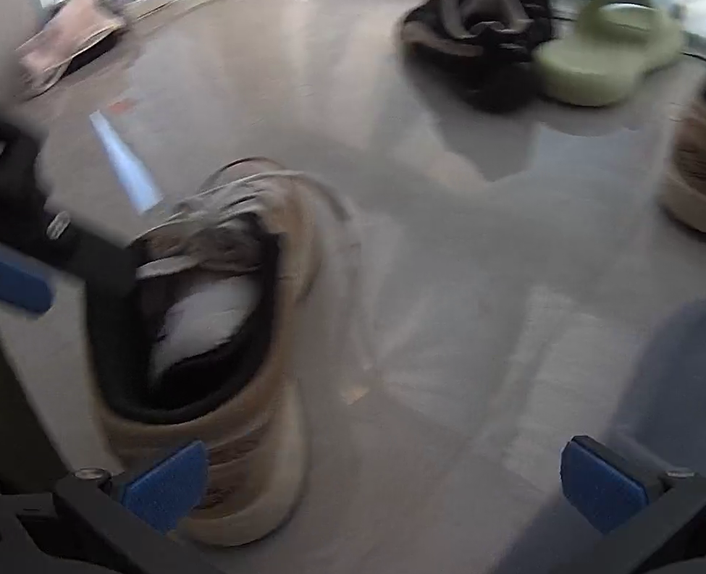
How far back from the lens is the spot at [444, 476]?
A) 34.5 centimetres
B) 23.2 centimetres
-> B) 23.2 centimetres
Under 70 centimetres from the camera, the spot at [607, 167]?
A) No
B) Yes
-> B) Yes
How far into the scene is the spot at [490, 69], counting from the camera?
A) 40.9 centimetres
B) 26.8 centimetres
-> A) 40.9 centimetres
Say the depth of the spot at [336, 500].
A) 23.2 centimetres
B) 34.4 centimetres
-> A) 23.2 centimetres
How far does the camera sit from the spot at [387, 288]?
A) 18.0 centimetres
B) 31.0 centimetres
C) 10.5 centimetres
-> B) 31.0 centimetres
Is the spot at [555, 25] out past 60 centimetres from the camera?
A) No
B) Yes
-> A) No
